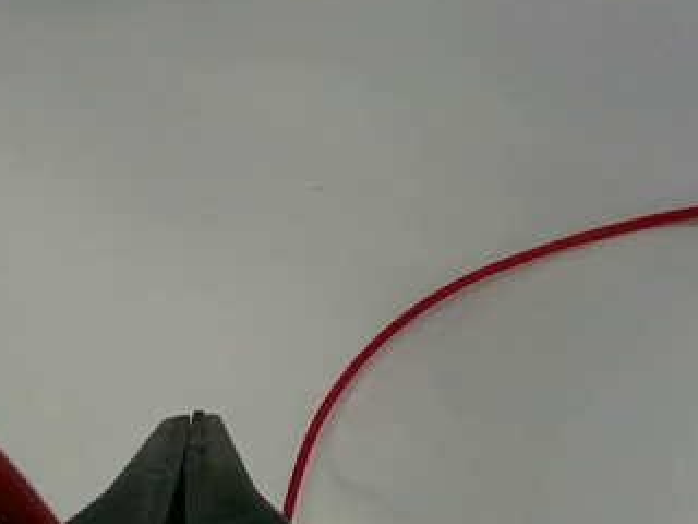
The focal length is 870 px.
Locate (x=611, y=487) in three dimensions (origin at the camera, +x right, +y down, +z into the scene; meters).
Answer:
(0.064, 0.056, 0.219)

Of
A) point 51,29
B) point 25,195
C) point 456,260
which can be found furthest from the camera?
point 51,29

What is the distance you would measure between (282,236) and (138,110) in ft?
0.291

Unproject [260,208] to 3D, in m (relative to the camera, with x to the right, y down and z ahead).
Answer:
(-0.030, -0.018, 0.287)

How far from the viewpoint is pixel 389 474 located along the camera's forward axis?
0.239 meters

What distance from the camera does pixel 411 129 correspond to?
0.277 meters

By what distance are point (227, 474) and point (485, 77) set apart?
192 mm

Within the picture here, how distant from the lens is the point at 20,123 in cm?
34.8

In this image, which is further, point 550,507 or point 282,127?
point 282,127

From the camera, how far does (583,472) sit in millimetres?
222

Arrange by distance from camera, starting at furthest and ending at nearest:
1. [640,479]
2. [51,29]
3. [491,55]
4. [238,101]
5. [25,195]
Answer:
1. [51,29]
2. [25,195]
3. [238,101]
4. [491,55]
5. [640,479]

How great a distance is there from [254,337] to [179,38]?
0.422 feet

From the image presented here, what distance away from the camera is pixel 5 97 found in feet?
1.171

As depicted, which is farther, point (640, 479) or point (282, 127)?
point (282, 127)

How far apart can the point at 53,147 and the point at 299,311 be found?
0.137 metres

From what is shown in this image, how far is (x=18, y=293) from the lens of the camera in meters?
0.315

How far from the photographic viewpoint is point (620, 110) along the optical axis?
25.5 cm

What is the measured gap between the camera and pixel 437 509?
0.231 m

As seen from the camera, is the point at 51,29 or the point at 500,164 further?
the point at 51,29

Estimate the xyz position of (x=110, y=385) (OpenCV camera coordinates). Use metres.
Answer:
(-0.081, 0.042, 0.284)

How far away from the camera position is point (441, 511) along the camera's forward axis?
23.1cm

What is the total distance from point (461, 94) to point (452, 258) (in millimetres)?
53

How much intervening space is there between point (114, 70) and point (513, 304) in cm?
18.7
